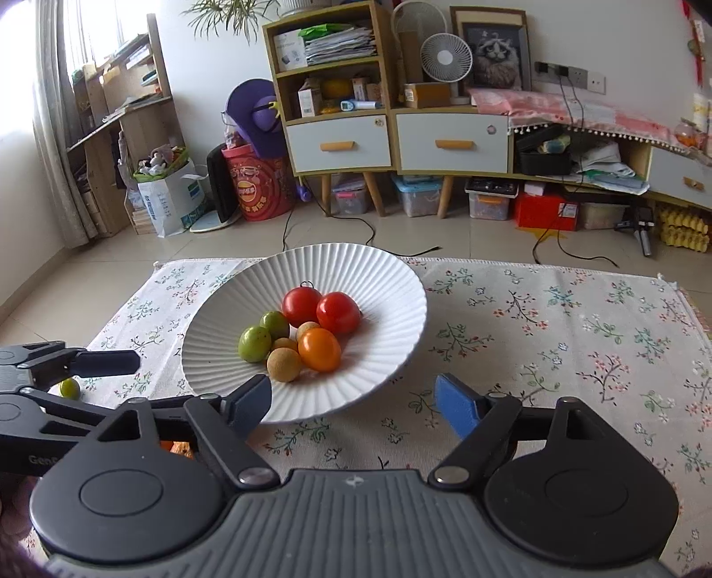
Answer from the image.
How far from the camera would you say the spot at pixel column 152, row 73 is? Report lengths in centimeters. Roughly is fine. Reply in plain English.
In camera coordinates, the spot at pixel column 152, row 73 has a depth of 123 cm.
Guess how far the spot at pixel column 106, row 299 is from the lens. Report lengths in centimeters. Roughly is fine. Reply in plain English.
The z-distance from the camera to the spot at pixel column 106, row 299 is 113 cm.
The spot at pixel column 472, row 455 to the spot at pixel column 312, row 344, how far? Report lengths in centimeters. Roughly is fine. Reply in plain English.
From the spot at pixel column 472, row 455 to the spot at pixel column 312, row 344 it is 19 cm.
